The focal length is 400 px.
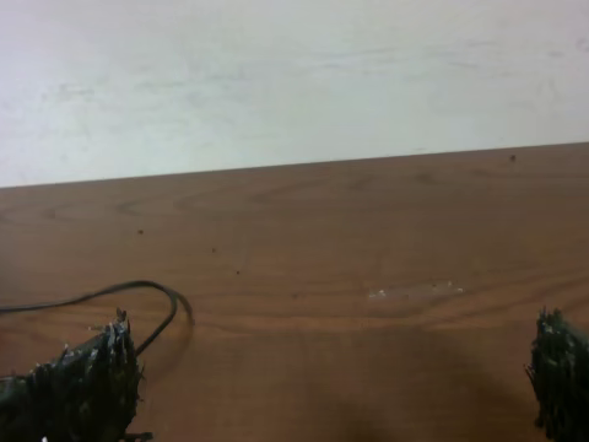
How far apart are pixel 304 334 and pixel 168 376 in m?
0.11

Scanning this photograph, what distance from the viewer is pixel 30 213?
613 millimetres

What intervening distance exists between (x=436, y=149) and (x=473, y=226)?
20.5cm

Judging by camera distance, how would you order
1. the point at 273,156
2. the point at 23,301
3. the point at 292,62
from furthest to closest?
the point at 273,156
the point at 292,62
the point at 23,301

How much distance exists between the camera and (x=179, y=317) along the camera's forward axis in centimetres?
36.5

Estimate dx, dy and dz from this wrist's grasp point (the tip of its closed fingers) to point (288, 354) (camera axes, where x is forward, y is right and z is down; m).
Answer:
(0.214, -0.011, 0.068)

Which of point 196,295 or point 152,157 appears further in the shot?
point 152,157

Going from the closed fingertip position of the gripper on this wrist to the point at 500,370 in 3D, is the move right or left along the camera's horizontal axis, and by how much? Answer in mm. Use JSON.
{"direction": "right", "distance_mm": 134}

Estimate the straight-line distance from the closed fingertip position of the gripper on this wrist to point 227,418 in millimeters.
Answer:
210

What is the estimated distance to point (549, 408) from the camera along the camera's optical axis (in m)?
0.08

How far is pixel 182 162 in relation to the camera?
0.64m

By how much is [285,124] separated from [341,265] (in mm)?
276

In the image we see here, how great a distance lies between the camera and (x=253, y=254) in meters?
0.43

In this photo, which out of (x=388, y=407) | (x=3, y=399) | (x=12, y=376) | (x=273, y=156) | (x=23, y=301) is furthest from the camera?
(x=273, y=156)

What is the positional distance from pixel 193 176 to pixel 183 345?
353 millimetres

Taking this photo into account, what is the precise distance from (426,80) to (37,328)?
531 mm

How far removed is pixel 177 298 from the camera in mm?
387

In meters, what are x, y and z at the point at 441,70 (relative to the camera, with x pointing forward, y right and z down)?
(0.523, 0.199, -0.204)

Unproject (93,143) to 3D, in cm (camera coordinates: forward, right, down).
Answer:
(63.9, -30.8, -12.1)

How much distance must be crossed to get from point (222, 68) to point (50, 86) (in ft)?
0.84

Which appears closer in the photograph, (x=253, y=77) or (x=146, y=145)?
(x=253, y=77)

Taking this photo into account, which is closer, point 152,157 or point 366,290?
point 366,290

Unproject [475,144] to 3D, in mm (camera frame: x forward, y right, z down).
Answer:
(566, 267, -113)

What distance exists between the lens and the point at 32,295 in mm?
435

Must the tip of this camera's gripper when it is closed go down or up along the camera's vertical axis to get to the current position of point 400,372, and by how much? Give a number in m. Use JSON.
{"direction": "down", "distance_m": 0.073}

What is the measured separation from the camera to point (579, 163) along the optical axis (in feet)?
1.57

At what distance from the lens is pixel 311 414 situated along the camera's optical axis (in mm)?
263
